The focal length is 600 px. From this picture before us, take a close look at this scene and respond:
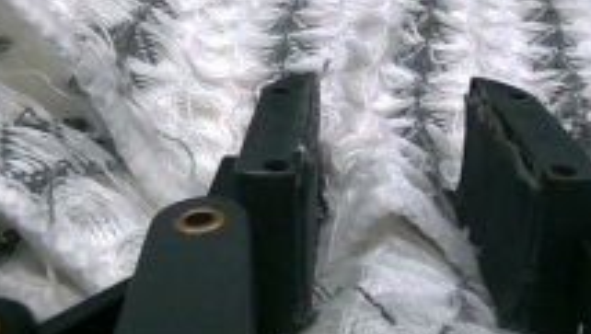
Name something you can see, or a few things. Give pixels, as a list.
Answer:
- cloth (410, 95)

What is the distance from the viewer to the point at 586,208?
0.246 ft

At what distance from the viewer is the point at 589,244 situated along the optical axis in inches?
2.97

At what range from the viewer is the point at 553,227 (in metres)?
0.077

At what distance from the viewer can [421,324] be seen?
87 millimetres

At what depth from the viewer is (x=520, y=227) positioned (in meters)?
0.082

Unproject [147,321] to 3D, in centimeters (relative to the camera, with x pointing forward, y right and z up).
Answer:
(6.0, -1.4, -1.5)

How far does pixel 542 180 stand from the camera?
77 mm

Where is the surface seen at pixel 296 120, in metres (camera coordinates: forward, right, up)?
(0.093, 0.000, 0.007)

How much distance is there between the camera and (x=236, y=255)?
6.9 cm

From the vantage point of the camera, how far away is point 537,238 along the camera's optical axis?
78mm
